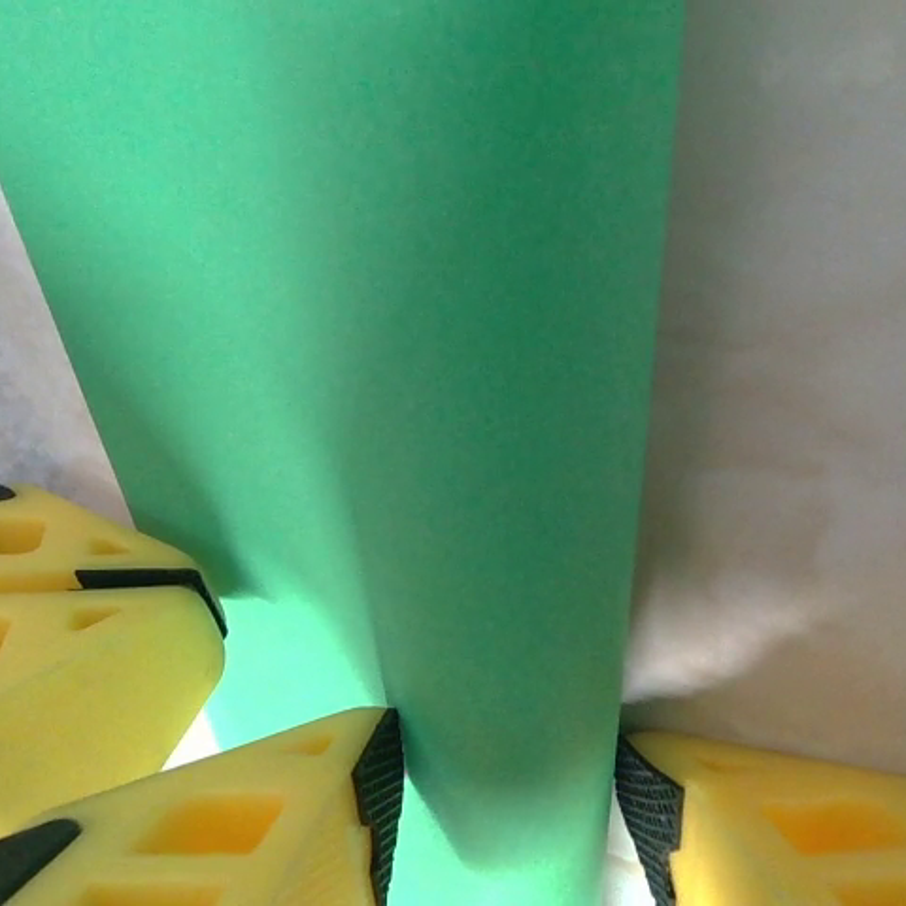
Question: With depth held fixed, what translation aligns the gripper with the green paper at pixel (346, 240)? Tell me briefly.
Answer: About 0.016m to the left and 0.062m up.

